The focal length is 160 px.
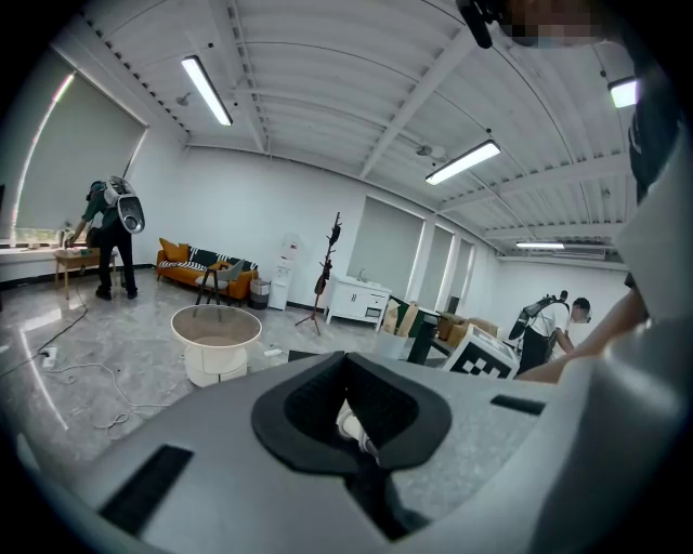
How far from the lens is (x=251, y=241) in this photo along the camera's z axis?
2738mm

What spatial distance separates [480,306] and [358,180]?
4.861m

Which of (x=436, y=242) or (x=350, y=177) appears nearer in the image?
(x=350, y=177)

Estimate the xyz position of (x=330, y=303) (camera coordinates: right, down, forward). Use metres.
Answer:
(-0.250, 0.484, 2.685)

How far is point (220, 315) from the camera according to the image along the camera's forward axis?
1.161m

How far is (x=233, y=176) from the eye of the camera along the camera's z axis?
2.521 metres

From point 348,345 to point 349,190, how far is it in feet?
9.093

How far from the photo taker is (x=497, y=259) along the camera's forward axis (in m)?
4.098

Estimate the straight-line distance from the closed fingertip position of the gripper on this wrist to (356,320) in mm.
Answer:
3162

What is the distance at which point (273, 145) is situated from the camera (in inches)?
95.87

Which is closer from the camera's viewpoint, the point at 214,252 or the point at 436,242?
the point at 214,252

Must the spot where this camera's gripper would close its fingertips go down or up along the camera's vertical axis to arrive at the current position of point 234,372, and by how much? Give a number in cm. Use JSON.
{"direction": "down", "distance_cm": 58.1}

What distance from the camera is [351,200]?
3.044 m

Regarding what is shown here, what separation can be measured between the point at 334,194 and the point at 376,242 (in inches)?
50.49

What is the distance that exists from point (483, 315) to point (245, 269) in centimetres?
639.2

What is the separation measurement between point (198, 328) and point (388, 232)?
3371 mm

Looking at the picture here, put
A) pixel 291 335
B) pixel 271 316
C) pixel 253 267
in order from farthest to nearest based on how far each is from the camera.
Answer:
1. pixel 253 267
2. pixel 271 316
3. pixel 291 335

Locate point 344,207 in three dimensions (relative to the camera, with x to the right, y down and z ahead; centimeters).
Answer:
(-1.8, -131.1, 303.1)

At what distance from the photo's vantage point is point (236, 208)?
261.2 cm

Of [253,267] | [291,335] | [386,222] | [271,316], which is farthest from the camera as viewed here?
[386,222]

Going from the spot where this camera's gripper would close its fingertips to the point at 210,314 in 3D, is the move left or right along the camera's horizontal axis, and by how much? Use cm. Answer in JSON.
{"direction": "left", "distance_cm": 112.1}

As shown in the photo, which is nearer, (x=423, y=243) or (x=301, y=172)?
(x=301, y=172)

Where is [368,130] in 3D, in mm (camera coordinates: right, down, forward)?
(312, -1972, 1789)

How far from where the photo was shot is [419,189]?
2.995 meters

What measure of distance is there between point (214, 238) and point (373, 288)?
3.087m

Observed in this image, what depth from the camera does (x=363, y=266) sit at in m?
3.270

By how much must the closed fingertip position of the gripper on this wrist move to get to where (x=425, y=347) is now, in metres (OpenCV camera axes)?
(0.238, 0.175, 0.344)
